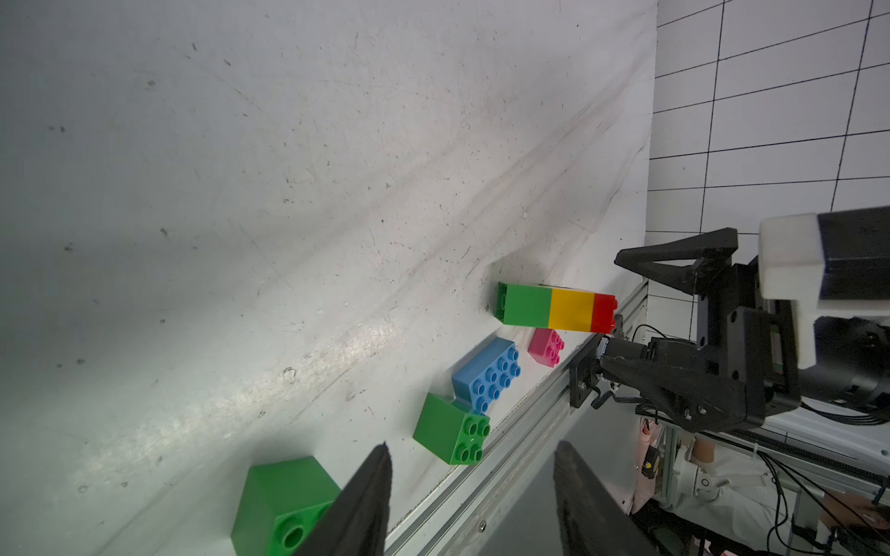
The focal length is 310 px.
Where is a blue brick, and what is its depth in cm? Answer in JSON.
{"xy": [483, 377], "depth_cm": 25.3}
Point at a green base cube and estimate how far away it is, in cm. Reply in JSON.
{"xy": [289, 495], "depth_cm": 14.1}
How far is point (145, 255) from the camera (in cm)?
11.7
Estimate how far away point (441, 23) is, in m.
0.205
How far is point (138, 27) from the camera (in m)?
0.109
